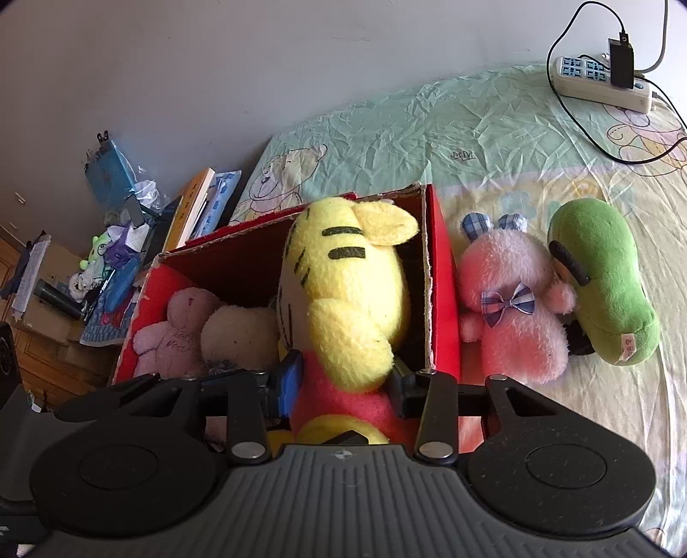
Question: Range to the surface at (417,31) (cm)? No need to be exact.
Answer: Close to 41 cm.

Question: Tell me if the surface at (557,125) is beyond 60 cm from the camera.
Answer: No

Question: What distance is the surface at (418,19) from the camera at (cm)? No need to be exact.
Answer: 39 cm or so.

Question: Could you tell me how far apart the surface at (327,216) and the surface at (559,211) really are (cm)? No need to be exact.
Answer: It's about 18 cm.

